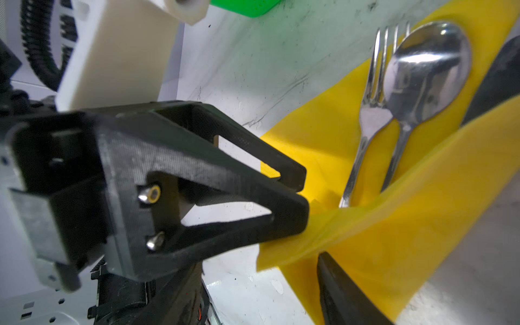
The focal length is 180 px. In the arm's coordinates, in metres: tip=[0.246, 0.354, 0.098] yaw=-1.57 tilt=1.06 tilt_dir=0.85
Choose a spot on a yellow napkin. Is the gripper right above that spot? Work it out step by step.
Yellow napkin: pixel (389, 239)
Spot straight below the gripper: (333, 236)
Offset right in the image ≈ 0.037 m
Offset up in the image ≈ 0.006 m
Image right, in the arm's axes = (cos(yaw), sin(yaw)) = (cos(-1.57), sin(-1.57)) = (0.001, -1.000)
Image up, in the arm's axes = (-sin(yaw), cos(yaw)) = (1.000, 0.001)
Move = offset right × image right + offset up × image up = 0.037 × (0.001, -1.000) + 0.006 × (1.000, 0.001) = (0.006, -0.037) m
Goal = tip + move = (0.246, 0.354) + (0.006, -0.037) = (0.252, 0.317) m
Distance to move = √(0.006² + (-0.037)²) = 0.037 m
Lined up (within 0.02 m)? 0.037 ≥ 0.02, so no
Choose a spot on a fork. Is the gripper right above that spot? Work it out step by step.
Fork: pixel (376, 116)
Spot straight below the gripper: (333, 236)
Offset right in the image ≈ 0.037 m
Offset up in the image ≈ 0.079 m
Image right, in the arm's axes = (cos(yaw), sin(yaw)) = (cos(-1.57), sin(-1.57)) = (0.001, -1.000)
Image up, in the arm's axes = (-sin(yaw), cos(yaw)) = (1.000, 0.001)
Move = offset right × image right + offset up × image up = 0.037 × (0.001, -1.000) + 0.079 × (1.000, 0.001) = (0.079, -0.037) m
Goal = tip + move = (0.246, 0.354) + (0.079, -0.037) = (0.325, 0.317) m
Distance to move = √(0.079² + (-0.037)²) = 0.087 m
Lined up (within 0.02 m)? 0.087 ≥ 0.02, so no
